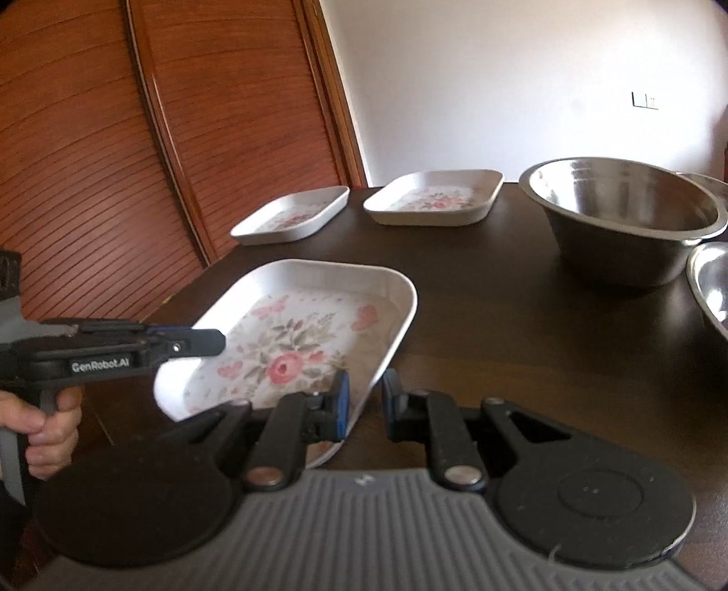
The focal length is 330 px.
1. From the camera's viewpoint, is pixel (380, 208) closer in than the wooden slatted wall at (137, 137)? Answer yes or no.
yes
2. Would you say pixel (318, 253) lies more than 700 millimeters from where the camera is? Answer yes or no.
no
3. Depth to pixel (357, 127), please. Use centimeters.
209.3 centimeters
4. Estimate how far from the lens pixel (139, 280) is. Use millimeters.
692 millimeters
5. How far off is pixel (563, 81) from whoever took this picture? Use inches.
51.9 inches
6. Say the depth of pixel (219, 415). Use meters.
0.076 meters
